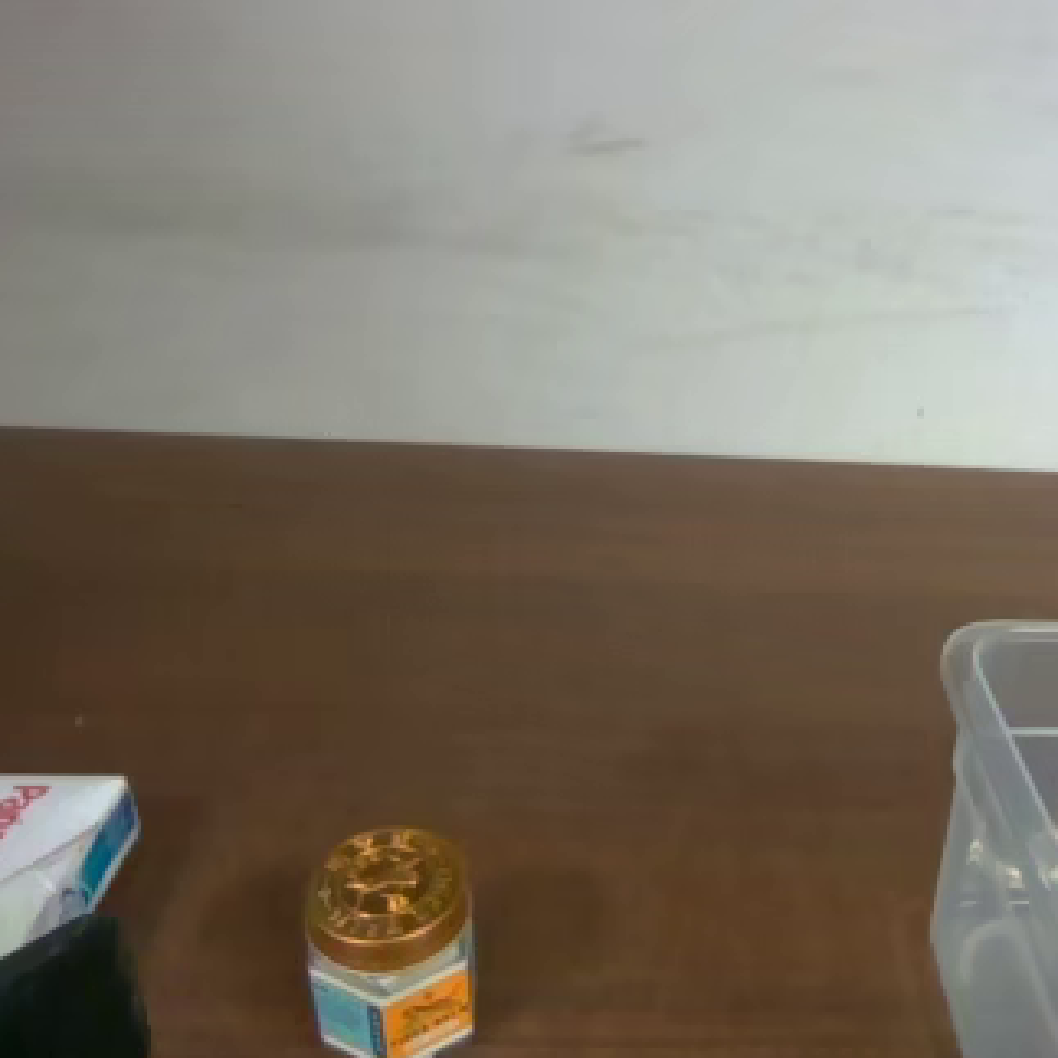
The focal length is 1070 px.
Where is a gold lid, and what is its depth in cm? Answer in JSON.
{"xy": [388, 902], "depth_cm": 25.8}
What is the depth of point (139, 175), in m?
0.563
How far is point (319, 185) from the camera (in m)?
0.564
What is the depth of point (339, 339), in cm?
60.4
